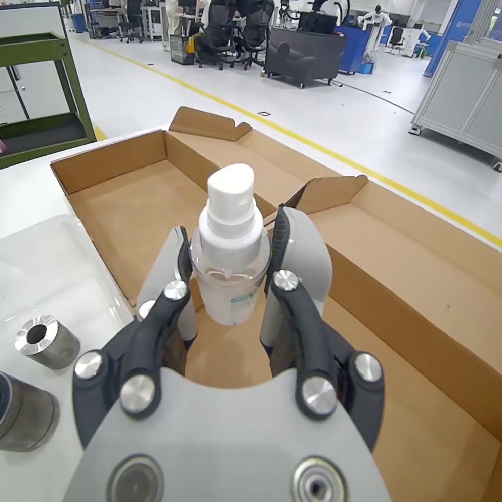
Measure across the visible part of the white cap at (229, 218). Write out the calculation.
Actual span ≈ 4.2 cm
Endpoints: (223, 168), (237, 270)
Span in pixels = sqrt((237 - 223)^2 + (270 - 168)^2) = 103 px
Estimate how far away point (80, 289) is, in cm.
30.1
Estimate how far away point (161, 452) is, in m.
0.05
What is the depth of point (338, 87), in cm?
294.5
